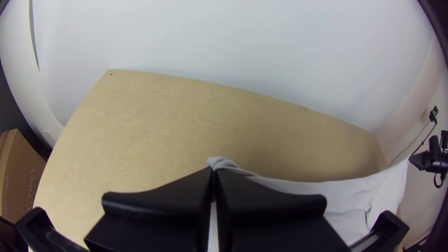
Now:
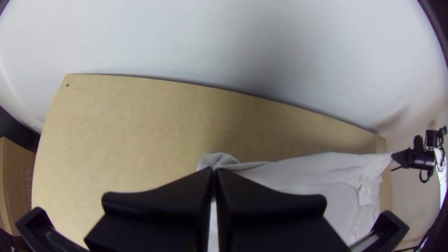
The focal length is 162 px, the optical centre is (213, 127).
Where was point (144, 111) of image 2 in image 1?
[170, 89]
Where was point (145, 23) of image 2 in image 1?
[177, 38]
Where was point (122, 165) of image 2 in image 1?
[153, 113]
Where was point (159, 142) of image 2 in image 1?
[180, 104]
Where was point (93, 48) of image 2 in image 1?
[139, 51]
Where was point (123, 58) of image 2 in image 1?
[158, 60]
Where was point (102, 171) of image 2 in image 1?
[137, 116]
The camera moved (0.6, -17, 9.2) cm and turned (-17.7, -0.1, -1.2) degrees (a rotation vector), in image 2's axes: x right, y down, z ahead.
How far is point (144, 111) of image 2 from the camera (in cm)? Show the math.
Match in image 1: (170, 89)
Lens distortion: too large to triangulate
Estimated depth ≈ 22.2 cm
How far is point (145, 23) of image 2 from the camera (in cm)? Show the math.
Match in image 1: (177, 38)
Lens distortion: too large to triangulate
Estimated depth ≈ 15.8 cm
